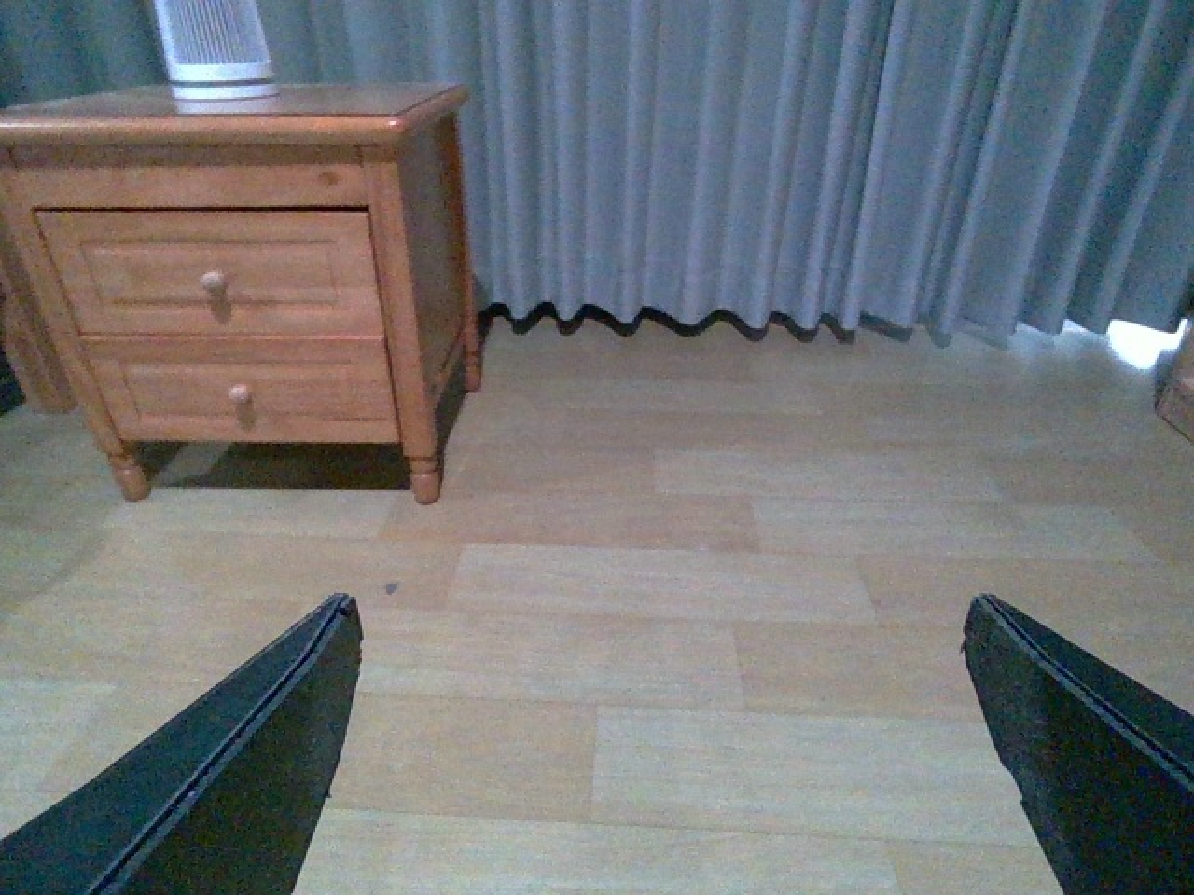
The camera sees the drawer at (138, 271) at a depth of 31.7 inches.
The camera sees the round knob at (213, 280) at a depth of 31.6 inches.
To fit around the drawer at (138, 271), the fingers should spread 5.2 inches.
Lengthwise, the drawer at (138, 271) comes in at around 13.6 inches.
